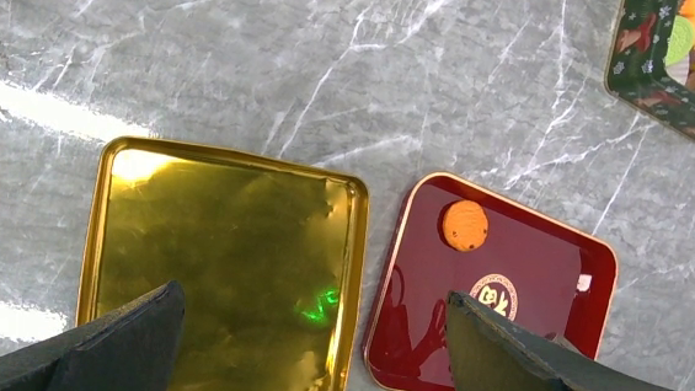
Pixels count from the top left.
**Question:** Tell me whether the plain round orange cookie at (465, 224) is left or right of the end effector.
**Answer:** Right.

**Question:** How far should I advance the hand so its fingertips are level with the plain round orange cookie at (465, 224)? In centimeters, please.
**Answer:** 17.5 centimeters.

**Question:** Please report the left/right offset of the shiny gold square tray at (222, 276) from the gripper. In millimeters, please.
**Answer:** Left: 68 millimeters.

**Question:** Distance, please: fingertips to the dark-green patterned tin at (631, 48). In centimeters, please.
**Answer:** 43.9 centimeters.

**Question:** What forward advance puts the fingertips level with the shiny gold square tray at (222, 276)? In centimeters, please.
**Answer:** 10.2 centimeters.

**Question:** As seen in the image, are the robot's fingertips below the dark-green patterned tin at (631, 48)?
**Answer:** Yes.

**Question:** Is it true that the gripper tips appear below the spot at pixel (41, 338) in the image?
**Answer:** No.

